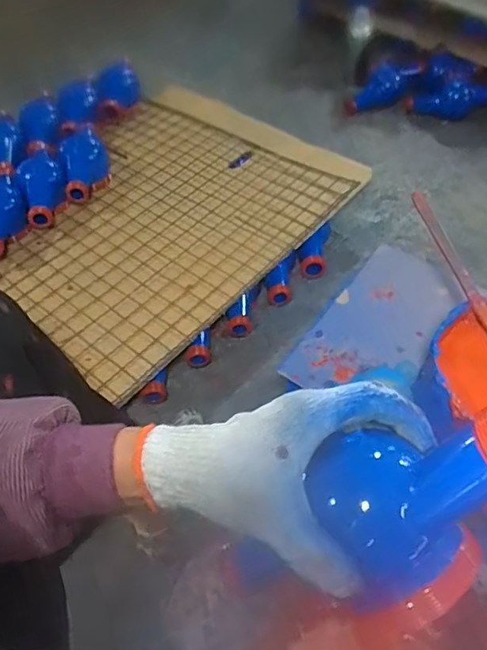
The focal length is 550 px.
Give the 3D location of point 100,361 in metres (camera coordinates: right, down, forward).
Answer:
(-0.215, 0.054, 0.829)

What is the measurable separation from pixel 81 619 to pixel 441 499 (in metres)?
0.60

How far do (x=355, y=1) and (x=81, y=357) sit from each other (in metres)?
1.12

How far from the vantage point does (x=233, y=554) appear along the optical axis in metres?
0.71

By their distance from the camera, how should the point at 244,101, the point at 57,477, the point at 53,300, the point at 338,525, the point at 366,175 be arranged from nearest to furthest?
the point at 338,525 < the point at 57,477 < the point at 53,300 < the point at 366,175 < the point at 244,101

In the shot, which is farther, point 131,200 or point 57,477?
point 131,200

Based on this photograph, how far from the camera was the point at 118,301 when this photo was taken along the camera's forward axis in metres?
0.90

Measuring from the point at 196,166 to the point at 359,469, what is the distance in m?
0.90

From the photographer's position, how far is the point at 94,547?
29.77 inches

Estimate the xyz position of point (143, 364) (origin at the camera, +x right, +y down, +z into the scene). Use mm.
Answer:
(-150, 59, 822)

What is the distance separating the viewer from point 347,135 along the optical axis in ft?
4.19

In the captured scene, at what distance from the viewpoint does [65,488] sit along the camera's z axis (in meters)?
0.32

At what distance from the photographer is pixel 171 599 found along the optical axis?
70.2 cm

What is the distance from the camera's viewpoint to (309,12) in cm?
140.8

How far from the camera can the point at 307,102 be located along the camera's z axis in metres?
1.36

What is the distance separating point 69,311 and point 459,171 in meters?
0.88

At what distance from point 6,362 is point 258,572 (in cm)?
43.5

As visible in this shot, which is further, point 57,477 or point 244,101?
point 244,101

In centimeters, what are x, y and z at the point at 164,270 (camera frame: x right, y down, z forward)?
(-13.5, -9.3, 93.9)

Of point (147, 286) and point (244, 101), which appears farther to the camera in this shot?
point (244, 101)

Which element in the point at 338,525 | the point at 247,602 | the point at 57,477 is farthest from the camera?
the point at 247,602

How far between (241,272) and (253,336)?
0.13m

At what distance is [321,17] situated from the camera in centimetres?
139.1
